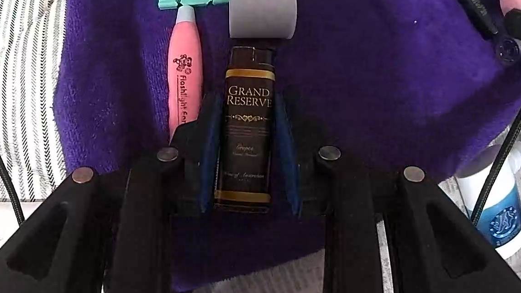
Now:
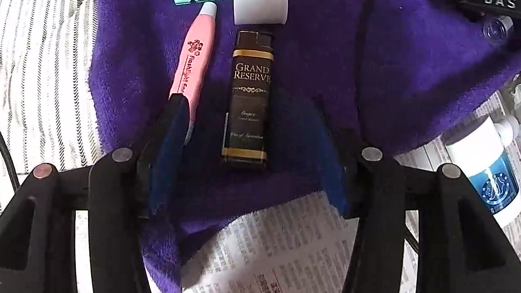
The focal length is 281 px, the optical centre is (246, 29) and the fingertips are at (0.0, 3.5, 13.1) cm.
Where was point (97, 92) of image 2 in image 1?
[66, 110]
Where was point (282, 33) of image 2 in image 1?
[284, 46]
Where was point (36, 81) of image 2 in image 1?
[1, 93]
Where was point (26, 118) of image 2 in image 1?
out of view
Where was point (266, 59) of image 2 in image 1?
[265, 79]
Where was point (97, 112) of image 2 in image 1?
[66, 134]
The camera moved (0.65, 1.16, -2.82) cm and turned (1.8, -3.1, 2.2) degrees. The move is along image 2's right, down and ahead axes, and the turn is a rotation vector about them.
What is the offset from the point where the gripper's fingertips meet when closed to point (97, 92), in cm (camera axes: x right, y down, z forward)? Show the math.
In image 1: (66, 110)
Lens distortion: too large to triangulate
Depth by eye ≈ 11.9 cm
Right of the camera ≈ -7.2 cm
Down from the camera ≈ 3.0 cm
Offset = (right, down, depth) − fingertips = (-7.2, 3.0, 11.9) − (0.0, 3.5, 13.1) = (-7.2, -0.5, -1.2) cm
Between the fingers? no
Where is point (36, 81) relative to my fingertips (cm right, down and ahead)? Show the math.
In image 1: (1, 93)
Lens distortion: too large to triangulate
Depth by eye ≈ 15.5 cm
Right of the camera ≈ -14.9 cm
Down from the camera ≈ 3.7 cm
Offset = (right, down, depth) − fingertips = (-14.9, 3.7, 15.5) − (0.0, 3.5, 13.1) = (-14.9, 0.2, 2.4) cm
Between the fingers? no
